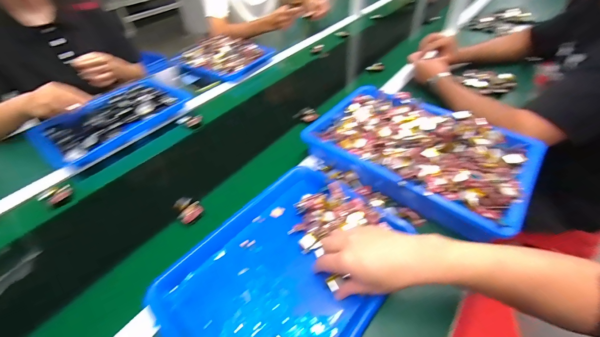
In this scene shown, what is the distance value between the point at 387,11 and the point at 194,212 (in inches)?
77.05

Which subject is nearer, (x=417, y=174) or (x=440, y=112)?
(x=417, y=174)

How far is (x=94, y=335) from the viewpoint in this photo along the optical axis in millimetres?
574

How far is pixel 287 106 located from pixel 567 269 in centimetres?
84.3

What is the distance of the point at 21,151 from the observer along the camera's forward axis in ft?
2.026

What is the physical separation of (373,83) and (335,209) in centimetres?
122.1

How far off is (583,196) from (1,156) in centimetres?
139.4

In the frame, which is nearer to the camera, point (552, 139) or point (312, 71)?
point (552, 139)

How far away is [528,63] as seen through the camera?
73.4 cm

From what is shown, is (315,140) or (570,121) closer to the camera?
(315,140)

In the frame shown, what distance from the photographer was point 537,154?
17.47 inches

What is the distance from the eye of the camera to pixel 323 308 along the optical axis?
0.346 metres

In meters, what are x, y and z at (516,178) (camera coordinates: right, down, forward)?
(0.348, 0.015, 0.414)

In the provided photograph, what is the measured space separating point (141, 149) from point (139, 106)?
13.4 cm

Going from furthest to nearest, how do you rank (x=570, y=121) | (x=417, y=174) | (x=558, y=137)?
(x=570, y=121)
(x=558, y=137)
(x=417, y=174)

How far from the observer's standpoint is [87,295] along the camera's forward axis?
1.921 feet

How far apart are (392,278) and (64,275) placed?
0.992 metres

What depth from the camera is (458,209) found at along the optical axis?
374 mm

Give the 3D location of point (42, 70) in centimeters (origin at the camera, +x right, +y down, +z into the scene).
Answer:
(-71.1, -27.2, 71.0)

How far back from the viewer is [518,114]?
19.67 inches

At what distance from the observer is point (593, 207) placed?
63.5 cm

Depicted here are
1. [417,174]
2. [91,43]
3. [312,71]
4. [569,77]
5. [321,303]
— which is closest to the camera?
[321,303]

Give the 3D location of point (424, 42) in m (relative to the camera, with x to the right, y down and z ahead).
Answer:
(0.348, -0.353, 0.720)
